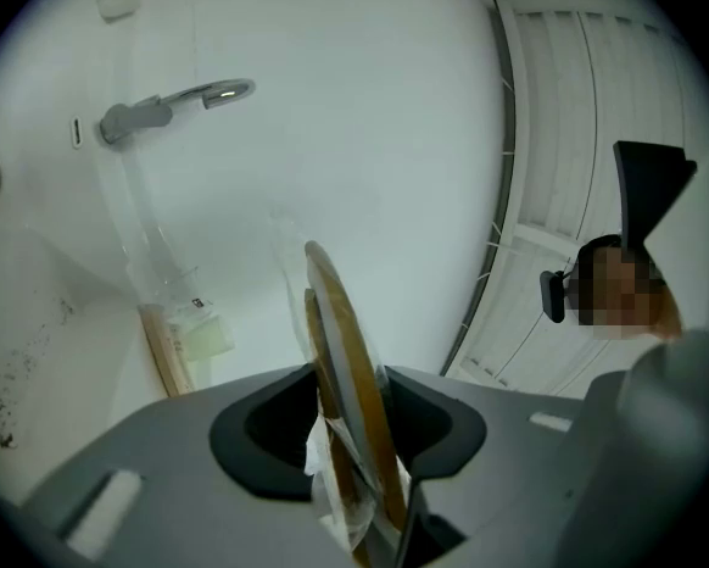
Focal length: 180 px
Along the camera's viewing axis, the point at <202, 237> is 29.8 centimeters out.
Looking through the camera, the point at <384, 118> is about 40.7 centimeters away.
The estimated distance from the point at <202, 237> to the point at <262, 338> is 32.0 centimeters.
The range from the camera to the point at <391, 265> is 67.9 centimeters.
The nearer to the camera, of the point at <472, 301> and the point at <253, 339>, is the point at <253, 339>.
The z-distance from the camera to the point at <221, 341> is 30.2 centimeters.
